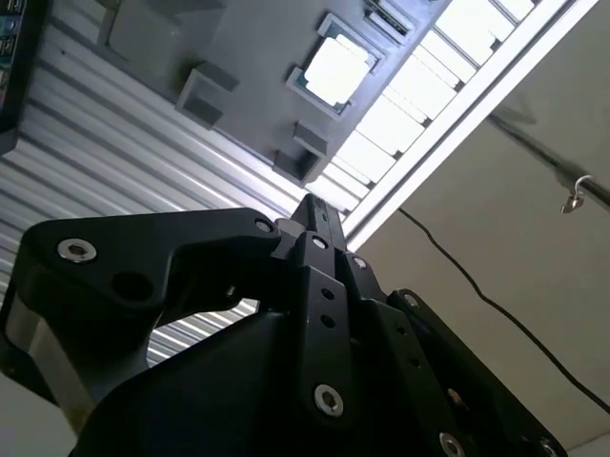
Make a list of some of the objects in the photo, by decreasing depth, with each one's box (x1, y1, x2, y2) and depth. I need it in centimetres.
metal hook: [561, 175, 593, 214]; 48.3 cm
metal rod: [488, 114, 610, 211]; 47.9 cm
black electronic device: [97, 0, 450, 187]; 31.5 cm
black electronic device: [0, 195, 567, 457]; 6.9 cm

